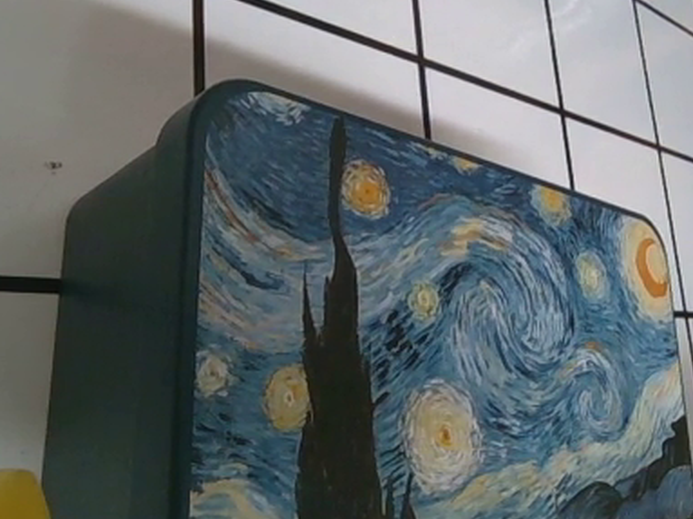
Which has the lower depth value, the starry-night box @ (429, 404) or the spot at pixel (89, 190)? The starry-night box @ (429, 404)
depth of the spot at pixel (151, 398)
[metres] 0.124 m
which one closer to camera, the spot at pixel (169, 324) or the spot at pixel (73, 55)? The spot at pixel (169, 324)
